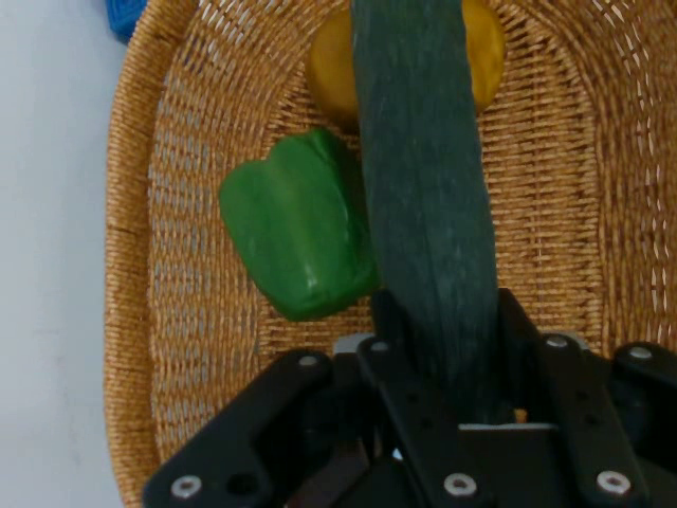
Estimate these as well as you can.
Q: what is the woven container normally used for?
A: holding or carrying things
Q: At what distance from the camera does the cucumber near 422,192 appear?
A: About 6.9 inches from the camera.
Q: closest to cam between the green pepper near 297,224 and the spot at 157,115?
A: Looks like the green pepper near 297,224.
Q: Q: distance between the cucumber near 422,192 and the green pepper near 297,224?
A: Just about 4.2 inches.
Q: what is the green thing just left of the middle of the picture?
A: a green bell pepper
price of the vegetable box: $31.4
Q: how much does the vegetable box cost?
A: the vegetable box costs $31.4.
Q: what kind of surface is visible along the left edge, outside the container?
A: it's a plain, pale whitish-grey surface.
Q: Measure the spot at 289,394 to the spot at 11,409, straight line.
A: Around 13.4 inches, point to point.
